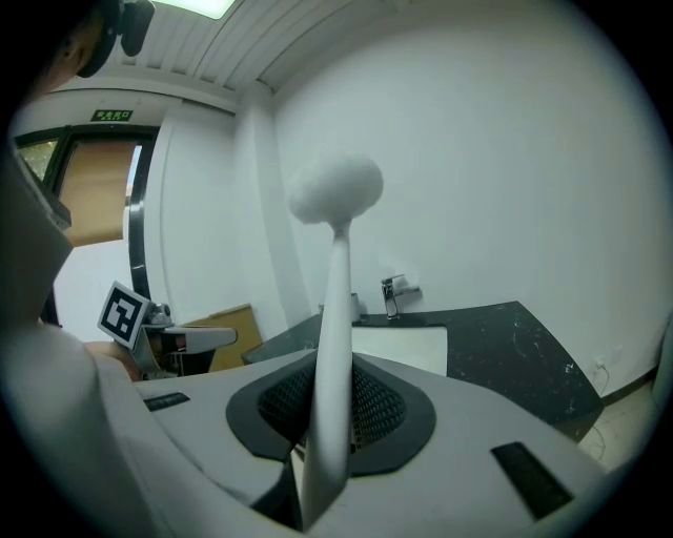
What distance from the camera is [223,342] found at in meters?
0.198

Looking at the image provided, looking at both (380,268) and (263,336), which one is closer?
(380,268)

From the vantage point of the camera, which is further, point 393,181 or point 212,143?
point 212,143

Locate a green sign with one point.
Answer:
(109, 112)

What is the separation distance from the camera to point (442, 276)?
60.5cm

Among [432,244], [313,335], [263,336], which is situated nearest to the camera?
[432,244]

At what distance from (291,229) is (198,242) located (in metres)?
0.686

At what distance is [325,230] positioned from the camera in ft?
2.914

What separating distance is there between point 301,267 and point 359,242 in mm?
451

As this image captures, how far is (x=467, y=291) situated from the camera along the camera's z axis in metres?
0.551

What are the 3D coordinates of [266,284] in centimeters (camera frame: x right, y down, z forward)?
(-44.8, 10.1, 95.6)

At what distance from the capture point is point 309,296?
1051 mm

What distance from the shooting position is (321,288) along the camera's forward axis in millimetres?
985

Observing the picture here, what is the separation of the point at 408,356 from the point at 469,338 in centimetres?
20.5

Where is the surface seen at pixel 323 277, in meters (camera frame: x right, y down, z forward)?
(-0.085, 0.059, 0.959)

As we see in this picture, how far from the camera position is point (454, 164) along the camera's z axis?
48.5 cm

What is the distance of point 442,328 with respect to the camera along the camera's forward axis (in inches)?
20.26

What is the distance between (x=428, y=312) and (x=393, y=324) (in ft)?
0.569
